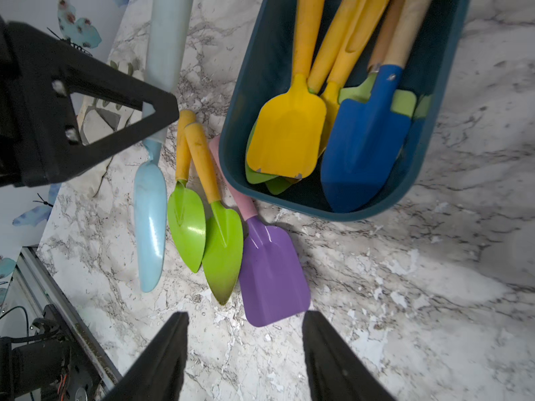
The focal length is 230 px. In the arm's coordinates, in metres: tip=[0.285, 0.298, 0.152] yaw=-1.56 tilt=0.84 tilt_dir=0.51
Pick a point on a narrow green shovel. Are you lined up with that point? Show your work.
Narrow green shovel: at (223, 245)
Spot straight below the gripper: (305, 293)
Gap right in the picture ≈ -0.100 m
Gap up in the picture ≈ 0.042 m
Picture right, in the arm's axes = (cos(yaw), sin(yaw)) = (cos(-1.56), sin(-1.56)) = (0.011, -1.000)
Picture up, in the arm's axes = (-sin(yaw), cos(yaw)) = (1.000, 0.011)
Move = gap right × picture right + gap up × picture up = -0.100 × (0.011, -1.000) + 0.042 × (1.000, 0.011) = (0.041, 0.100) m
Target = tip + move = (0.285, 0.298) + (0.041, 0.100) = (0.326, 0.398) m
Length of the move = √(0.041² + 0.100²) = 0.108 m
Lined up (within 0.02 m)? 0.108 ≥ 0.02, so no
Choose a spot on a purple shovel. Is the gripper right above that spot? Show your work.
Purple shovel: at (275, 287)
Spot straight below the gripper: (305, 293)
Gap right in the picture ≈ -0.033 m
Gap up in the picture ≈ 0.001 m
Picture right, in the arm's axes = (cos(yaw), sin(yaw)) = (cos(-1.56), sin(-1.56)) = (0.011, -1.000)
Picture up, in the arm's axes = (-sin(yaw), cos(yaw)) = (1.000, 0.011)
Move = gap right × picture right + gap up × picture up = -0.033 × (0.011, -1.000) + 0.001 × (1.000, 0.011) = (0.001, 0.033) m
Target = tip + move = (0.285, 0.298) + (0.001, 0.033) = (0.286, 0.331) m
Length of the move = √(0.001² + 0.033²) = 0.033 m
Lined up (within 0.02 m)? 0.033 ≥ 0.02, so no
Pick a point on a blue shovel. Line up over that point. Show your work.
Blue shovel: at (370, 130)
Spot straight below the gripper: (305, 293)
Gap right in the picture ≈ 0.066 m
Gap up in the picture ≈ 0.129 m
Picture right, in the arm's axes = (cos(yaw), sin(yaw)) = (cos(-1.56), sin(-1.56)) = (0.011, -1.000)
Picture up, in the arm's axes = (-sin(yaw), cos(yaw)) = (1.000, 0.011)
Move = gap right × picture right + gap up × picture up = 0.066 × (0.011, -1.000) + 0.129 × (1.000, 0.011) = (0.130, -0.065) m
Target = tip + move = (0.285, 0.298) + (0.130, -0.065) = (0.415, 0.233) m
Length of the move = √(0.130² + (-0.065)²) = 0.145 m
Lined up before moving (within 0.02 m)? 0.145 ≥ 0.02, so no
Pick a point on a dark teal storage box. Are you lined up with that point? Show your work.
Dark teal storage box: at (265, 71)
Spot straight below the gripper: (305, 293)
Gap right in the picture ≈ -0.025 m
Gap up in the picture ≈ 0.216 m
Picture right, in the arm's axes = (cos(yaw), sin(yaw)) = (cos(-1.56), sin(-1.56)) = (0.011, -1.000)
Picture up, in the arm's axes = (-sin(yaw), cos(yaw)) = (1.000, 0.011)
Move = gap right × picture right + gap up × picture up = -0.025 × (0.011, -1.000) + 0.216 × (1.000, 0.011) = (0.216, 0.027) m
Target = tip + move = (0.285, 0.298) + (0.216, 0.027) = (0.501, 0.325) m
Length of the move = √(0.216² + 0.027²) = 0.218 m
Lined up (within 0.02 m)? 0.218 ≥ 0.02, so no
